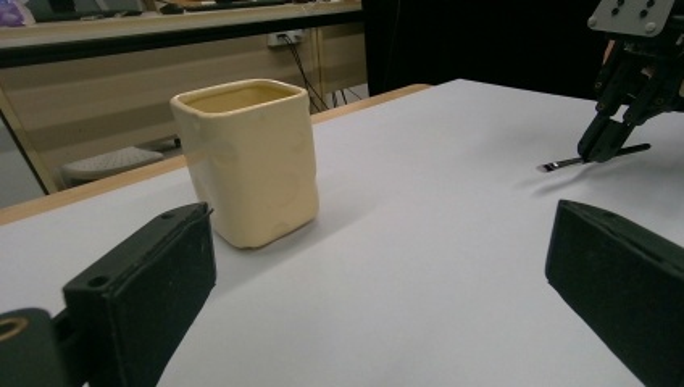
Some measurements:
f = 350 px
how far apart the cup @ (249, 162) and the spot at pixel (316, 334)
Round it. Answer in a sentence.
A straight line from the cup @ (249, 162) to the spot at pixel (316, 334) would be 5 inches long.
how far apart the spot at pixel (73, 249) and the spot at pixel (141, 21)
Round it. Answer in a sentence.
A straight line from the spot at pixel (73, 249) to the spot at pixel (141, 21) would be 47 inches long.
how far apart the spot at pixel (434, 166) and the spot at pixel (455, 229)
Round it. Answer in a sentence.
A straight line from the spot at pixel (434, 166) to the spot at pixel (455, 229) would be 4 inches long.
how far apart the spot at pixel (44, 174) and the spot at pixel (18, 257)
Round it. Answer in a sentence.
A straight line from the spot at pixel (44, 174) to the spot at pixel (18, 257) would be 46 inches long.
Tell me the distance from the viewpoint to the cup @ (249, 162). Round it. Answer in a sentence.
The cup @ (249, 162) lies at roughly 9 inches from the camera.
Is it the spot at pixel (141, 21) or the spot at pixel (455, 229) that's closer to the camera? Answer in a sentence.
Between the spot at pixel (455, 229) and the spot at pixel (141, 21), the nearer to the camera turns out to be the spot at pixel (455, 229).
